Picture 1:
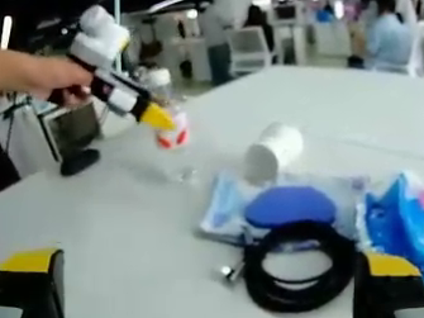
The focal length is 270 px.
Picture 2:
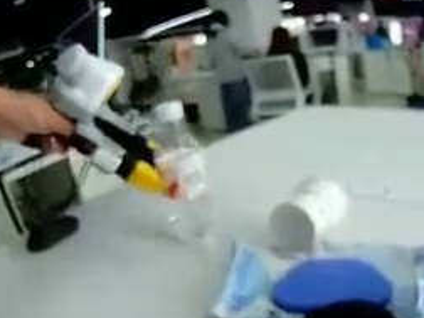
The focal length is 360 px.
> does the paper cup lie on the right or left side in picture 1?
Right.
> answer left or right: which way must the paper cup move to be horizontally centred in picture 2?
Left.
